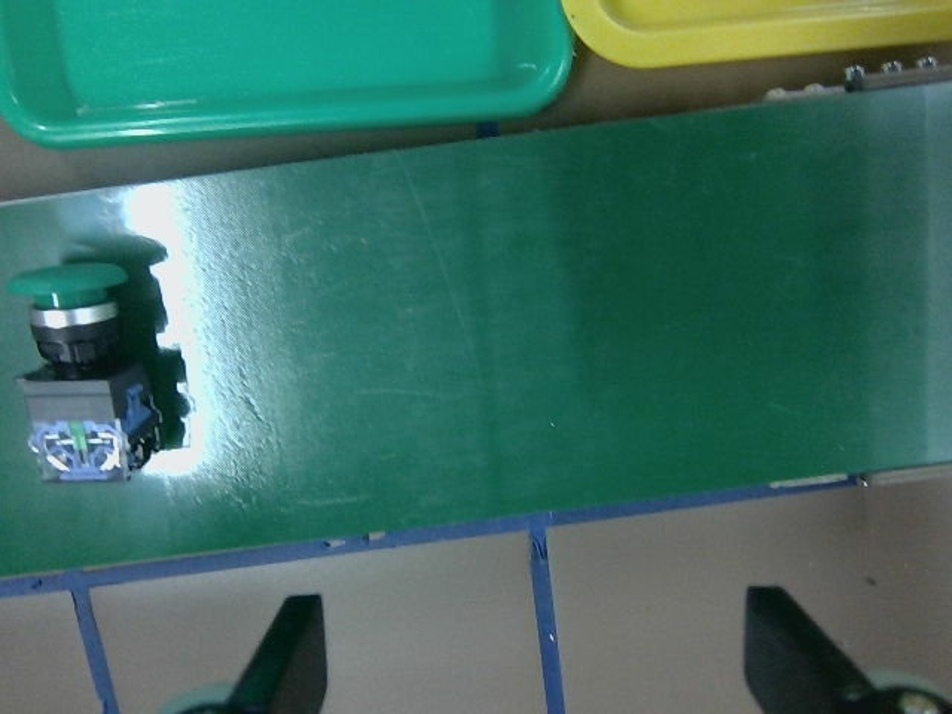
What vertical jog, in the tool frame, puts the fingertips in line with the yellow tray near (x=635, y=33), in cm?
17.9 cm up.
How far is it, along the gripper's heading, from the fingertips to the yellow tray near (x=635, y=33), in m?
About 0.153 m.
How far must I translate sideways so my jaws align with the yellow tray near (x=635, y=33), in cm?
5.4 cm to the right.
